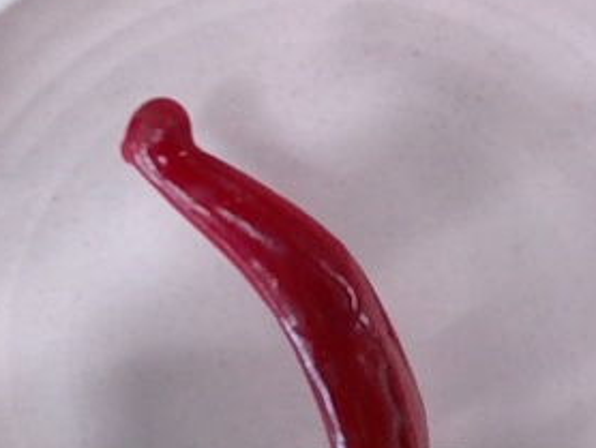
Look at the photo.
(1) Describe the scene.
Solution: A shiny, curved red object that looks like a chili pepper lies on a pale, plain surface. Its rounded tip is at the upper left, and the other end runs out of the bottom of the view. Soft shadows fall across the surface.
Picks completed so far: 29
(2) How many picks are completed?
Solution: 29 picks
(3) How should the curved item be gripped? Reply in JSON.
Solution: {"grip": "across its narrow width", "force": "gentle", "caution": "glossy surface may be slippery"}
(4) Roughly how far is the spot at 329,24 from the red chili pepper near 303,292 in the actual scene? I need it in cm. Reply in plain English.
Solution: They're about 5.5 centimetres apart.
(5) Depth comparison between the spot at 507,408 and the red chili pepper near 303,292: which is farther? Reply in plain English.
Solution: Looks like the spot at 507,408.
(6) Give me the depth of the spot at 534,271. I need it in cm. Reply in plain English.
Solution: 17.8 centimetres, roughly.
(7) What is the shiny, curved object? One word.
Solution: Pepper
